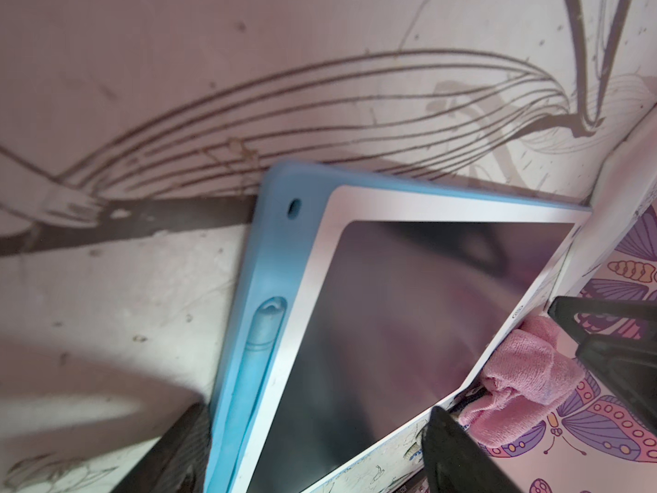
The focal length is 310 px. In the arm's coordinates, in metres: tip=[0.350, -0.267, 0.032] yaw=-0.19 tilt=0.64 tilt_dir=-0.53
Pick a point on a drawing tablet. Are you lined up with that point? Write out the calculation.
Drawing tablet: pixel (392, 274)
Where the gripper would land if lowered vertically: (293, 384)
Gap right in the picture ~ 0.040 m
Gap up in the picture ~ 0.026 m
Picture right, in the arm's axes = (cos(yaw), sin(yaw)) = (cos(-0.19), sin(-0.19)) = (0.982, -0.189)
Picture up, in the arm's axes = (-sin(yaw), cos(yaw)) = (0.189, 0.982)
Move = gap right * picture right + gap up * picture up = 0.040 * (0.982, -0.189) + 0.026 * (0.189, 0.982) = (0.044, 0.018) m
Goal = tip + move = (0.350, -0.267) + (0.044, 0.018) = (0.394, -0.249) m
Distance to move = sqrt(0.044**2 + 0.018**2) = 0.048 m
Lined up (within 0.02 m)? 0.048 >= 0.02, so no
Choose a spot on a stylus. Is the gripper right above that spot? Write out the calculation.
Stylus: pixel (269, 315)
Where the gripper would land if lowered vertically: (293, 384)
Gap right in the picture ~ -0.005 m
Gap up in the picture ~ 0.036 m
Picture right, in the arm's axes = (cos(yaw), sin(yaw)) = (cos(-0.19), sin(-0.19)) = (0.982, -0.189)
Picture up, in the arm's axes = (-sin(yaw), cos(yaw)) = (0.189, 0.982)
Move = gap right * picture right + gap up * picture up = -0.005 * (0.982, -0.189) + 0.036 * (0.189, 0.982) = (0.002, 0.036) m
Goal = tip + move = (0.350, -0.267) + (0.002, 0.036) = (0.352, -0.231) m
Distance to move = sqrt(0.002**2 + 0.036**2) = 0.036 m
Lined up (within 0.02 m)? 0.036 >= 0.02, so no
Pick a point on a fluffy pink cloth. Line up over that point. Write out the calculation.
Fluffy pink cloth: pixel (531, 378)
Where the gripper would land if lowered vertically: (293, 384)
Gap right in the picture ~ 0.241 m
Gap up in the picture ~ -0.188 m
Picture right, in the arm's axes = (cos(yaw), sin(yaw)) = (cos(-0.19), sin(-0.19)) = (0.982, -0.189)
Picture up, in the arm's axes = (-sin(yaw), cos(yaw)) = (0.189, 0.982)
Move = gap right * picture right + gap up * picture up = 0.241 * (0.982, -0.189) + (-0.188) * (0.189, 0.982) = (0.201, -0.230) m
Goal = tip + move = (0.350, -0.267) + (0.201, -0.230) = (0.551, -0.497) m
Distance to move = sqrt(0.201**2 + (-0.230)**2) = 0.305 m
Lined up before moving (within 0.02 m)? 0.305 >= 0.02, so no
